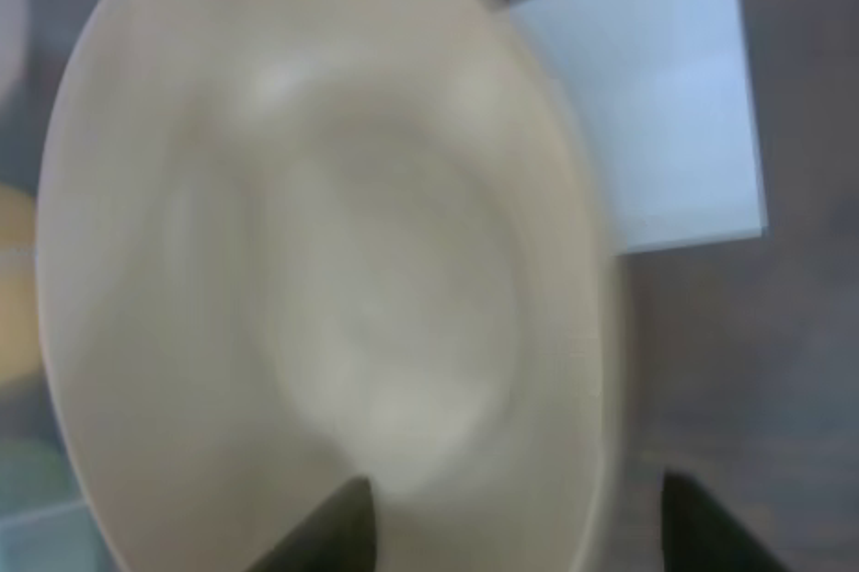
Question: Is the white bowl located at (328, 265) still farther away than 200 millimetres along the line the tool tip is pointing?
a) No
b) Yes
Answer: a

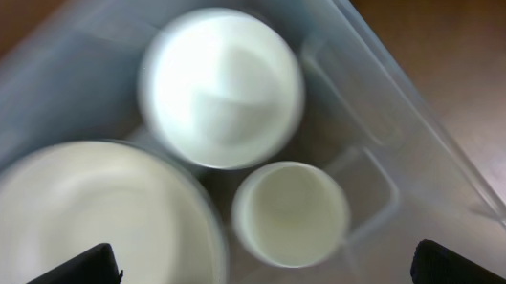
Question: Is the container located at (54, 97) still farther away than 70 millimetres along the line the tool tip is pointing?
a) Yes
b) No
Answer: a

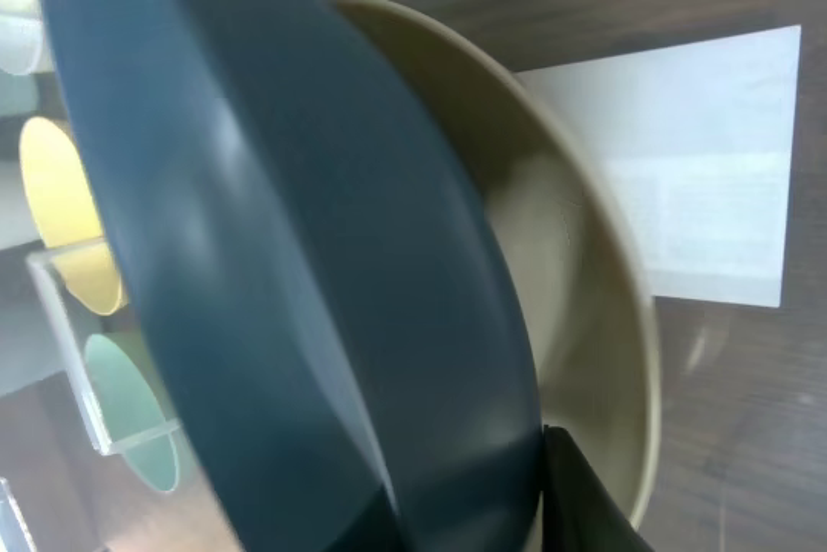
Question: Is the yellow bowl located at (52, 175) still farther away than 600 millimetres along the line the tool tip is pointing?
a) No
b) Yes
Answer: a

